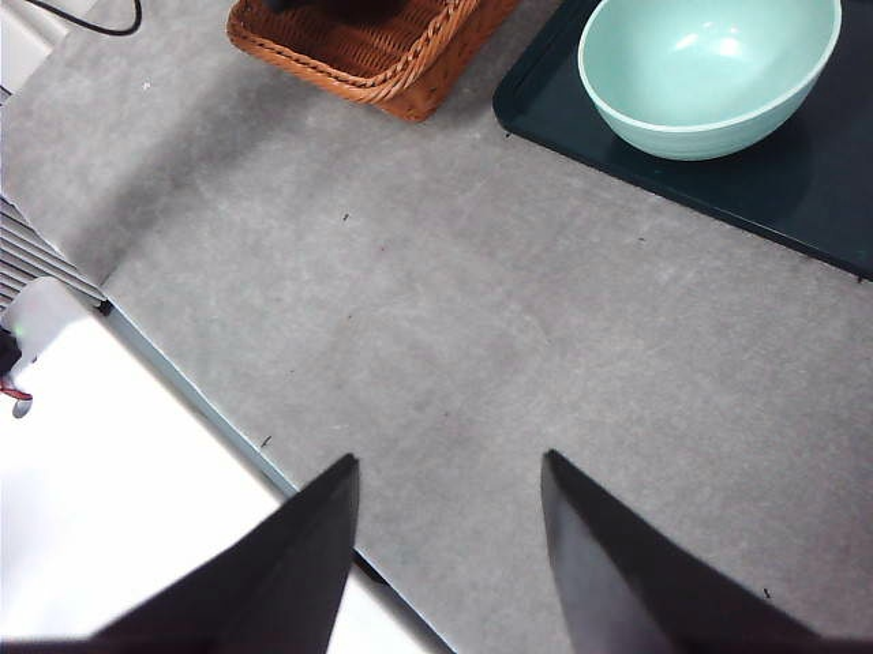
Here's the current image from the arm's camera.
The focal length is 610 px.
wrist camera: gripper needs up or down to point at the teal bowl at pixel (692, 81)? up
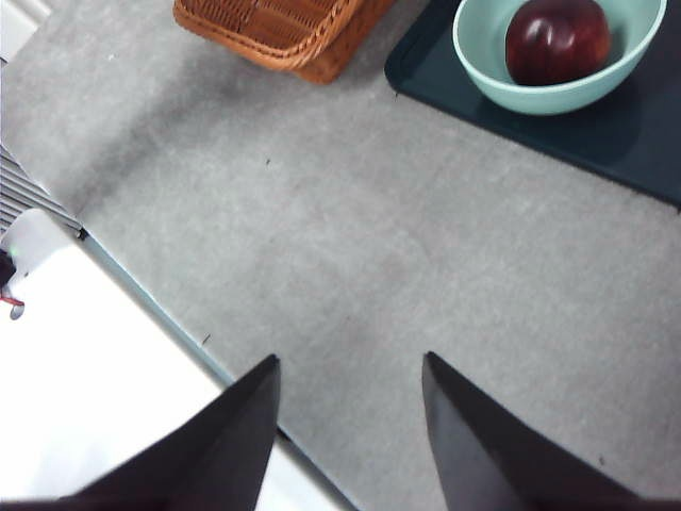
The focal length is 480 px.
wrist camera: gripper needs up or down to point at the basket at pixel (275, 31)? up
